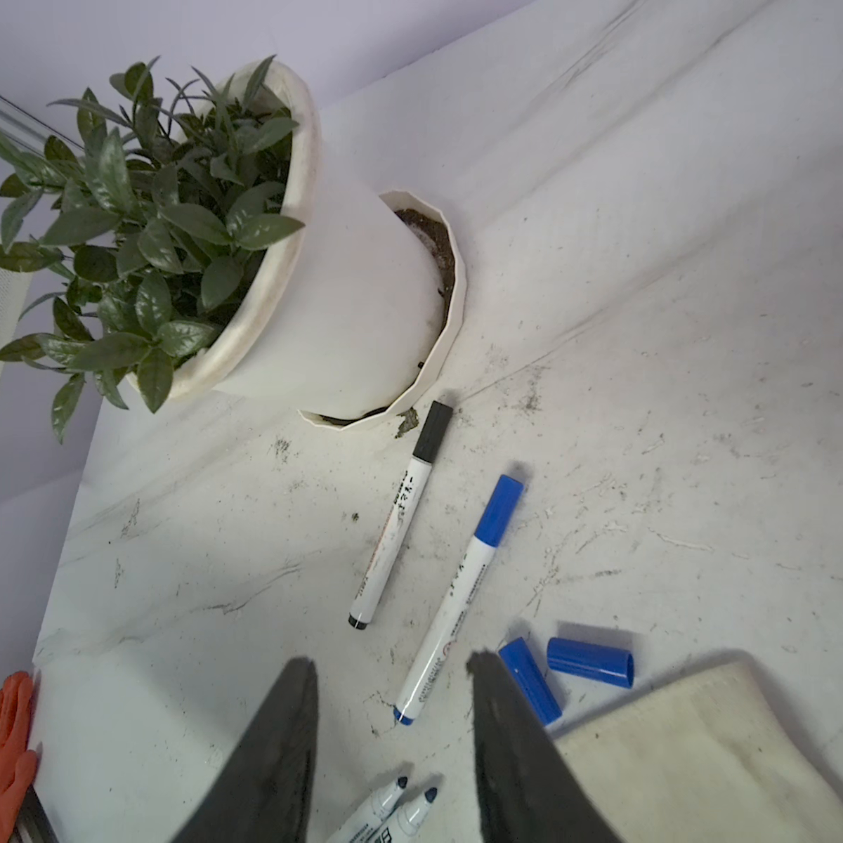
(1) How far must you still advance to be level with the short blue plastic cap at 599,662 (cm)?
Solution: 7.2
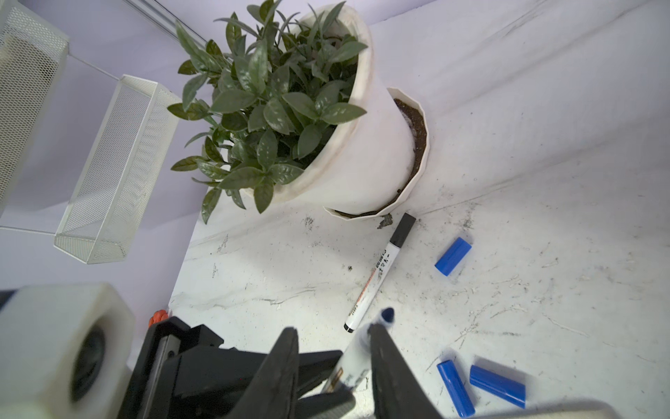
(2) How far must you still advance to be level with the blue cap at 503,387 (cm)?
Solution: 3.3
